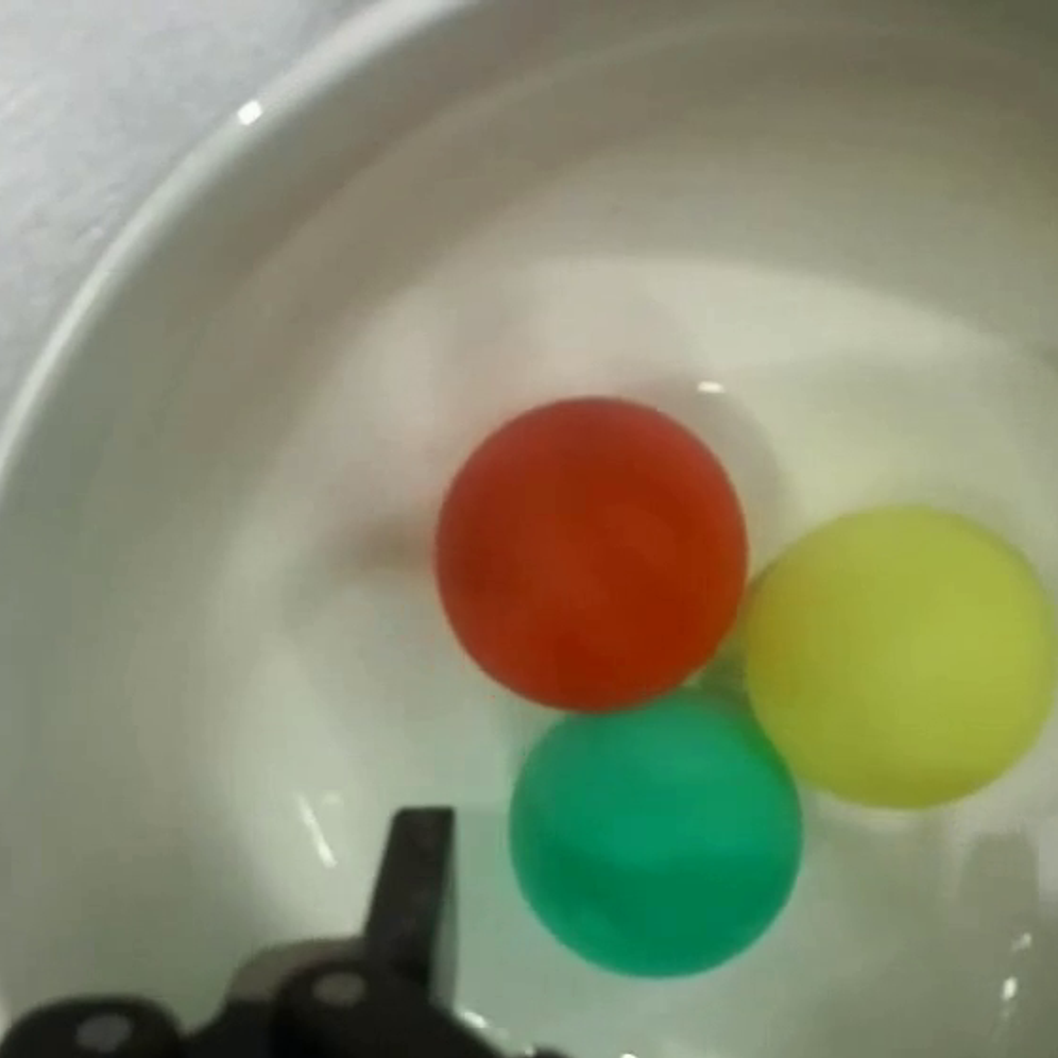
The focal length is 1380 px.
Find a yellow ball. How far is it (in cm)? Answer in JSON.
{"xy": [904, 656], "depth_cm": 18.1}
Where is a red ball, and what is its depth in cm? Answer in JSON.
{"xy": [594, 552], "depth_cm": 17.6}
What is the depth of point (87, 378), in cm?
12.6
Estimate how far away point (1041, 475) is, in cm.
19.2
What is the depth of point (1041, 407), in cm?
18.7
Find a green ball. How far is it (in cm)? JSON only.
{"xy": [654, 830], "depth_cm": 18.9}
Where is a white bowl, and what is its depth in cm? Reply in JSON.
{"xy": [74, 626], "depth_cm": 15.3}
